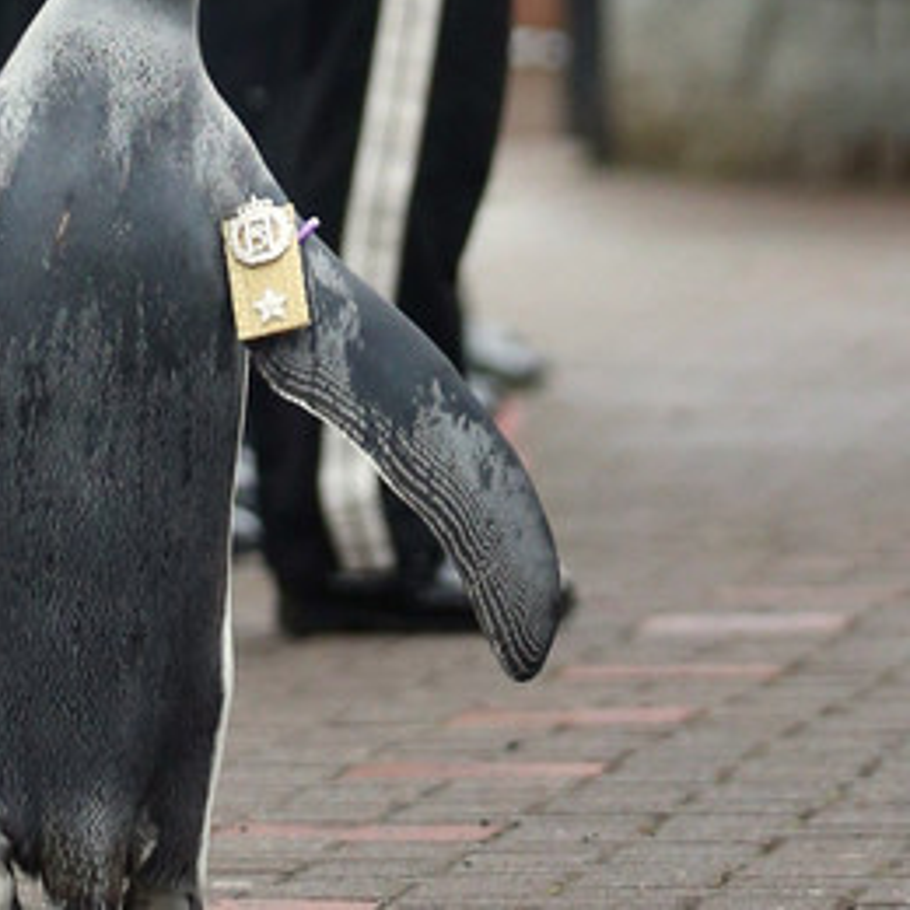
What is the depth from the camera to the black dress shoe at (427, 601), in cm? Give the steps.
Edge pixels: (276, 608), (577, 597)
Physical size across the view ≈ 36.2 cm
Size in the image = √((577 − 276)² + (608 − 597)²) = 301 px
Focal length ≈ 8770 px
Distance = focal length × physical size ÷ size in the image = 8770 × 36.2 ÷ 301 = 1054.7 cm
